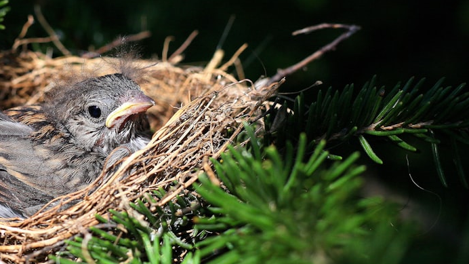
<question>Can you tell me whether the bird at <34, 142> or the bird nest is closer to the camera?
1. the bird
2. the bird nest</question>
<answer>2</answer>
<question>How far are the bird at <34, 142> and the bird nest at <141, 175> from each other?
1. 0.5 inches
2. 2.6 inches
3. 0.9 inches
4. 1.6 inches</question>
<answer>2</answer>
